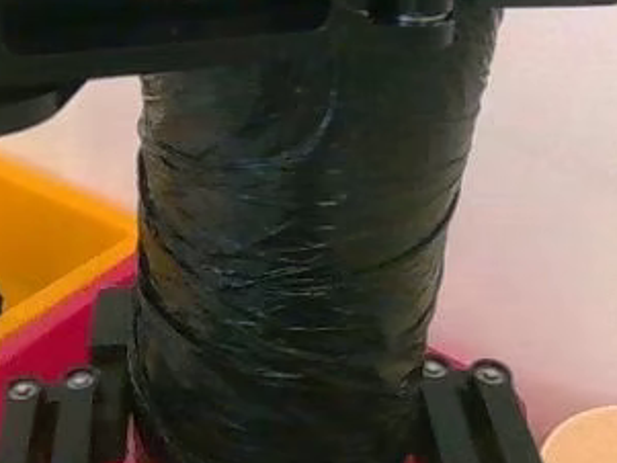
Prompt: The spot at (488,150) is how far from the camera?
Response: 31.4 centimeters.

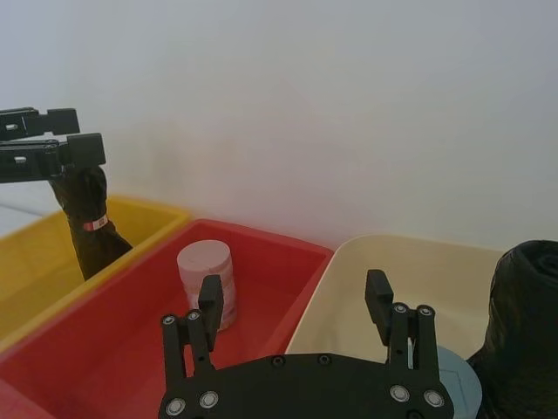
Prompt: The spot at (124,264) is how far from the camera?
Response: 33.3 centimeters.

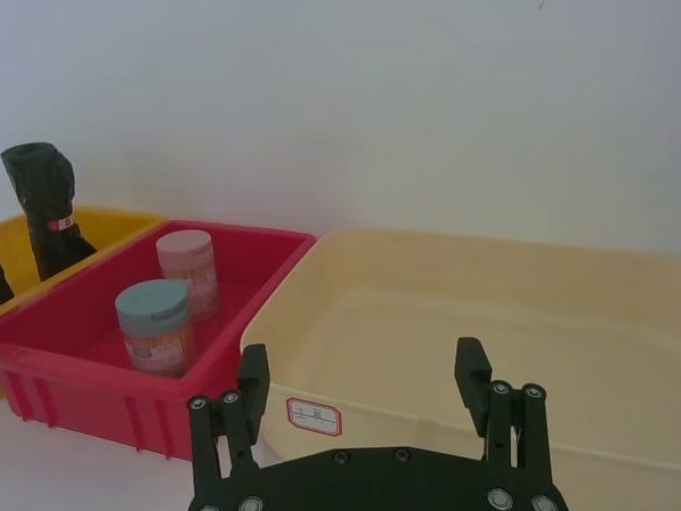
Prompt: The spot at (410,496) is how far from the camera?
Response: 10.2 centimeters.

